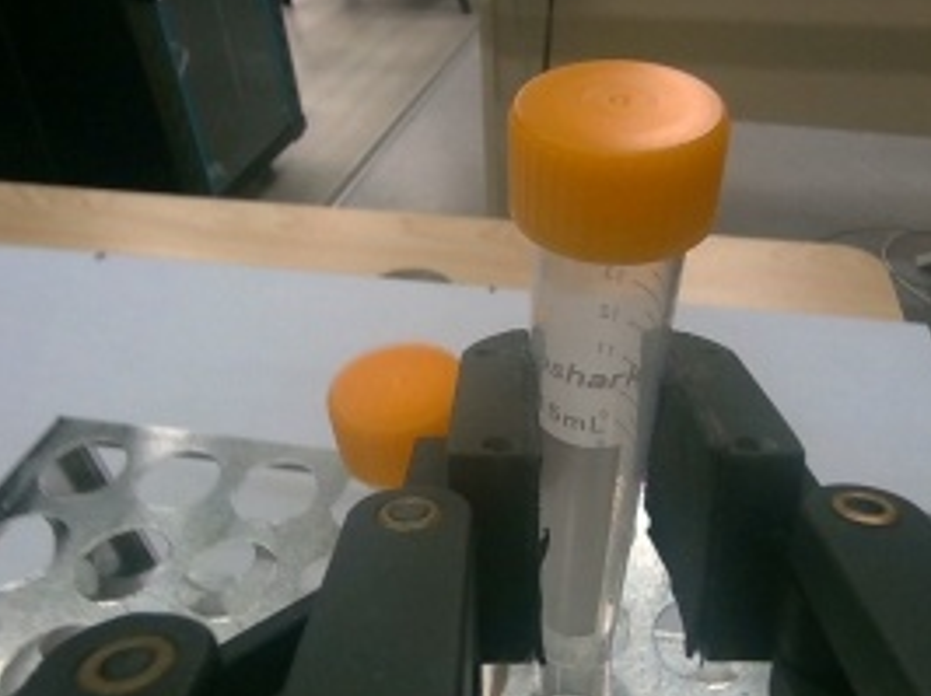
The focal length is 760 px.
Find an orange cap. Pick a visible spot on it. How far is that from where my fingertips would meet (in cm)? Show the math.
Where the fingertips would meet: pixel (598, 450), depth ≈ 11.2 cm
Orange cap: pixel (617, 124), depth ≈ 6.7 cm
Ahead = object depth − fingertip depth = 6.7 − 11.2 = -4.5 cm
Right of the fingertips ≈ -0.2 cm
Down from the fingertips ≈ -3.1 cm
Distance = √(ahead² + right² + down²) = √((-4.5)² + (-0.2)² + (-3.1)²) = 5.5 cm
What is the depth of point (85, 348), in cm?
32.6
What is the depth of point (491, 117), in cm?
148.8
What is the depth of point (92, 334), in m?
0.333
